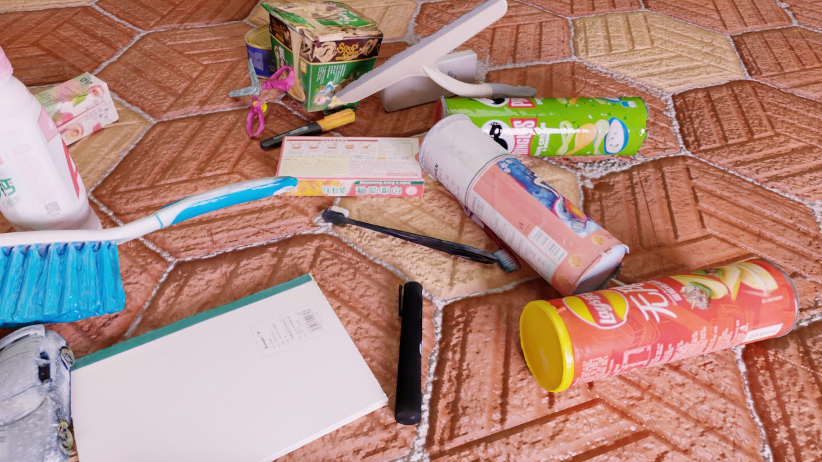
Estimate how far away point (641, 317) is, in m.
0.442
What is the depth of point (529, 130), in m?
0.641
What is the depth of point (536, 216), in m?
0.519
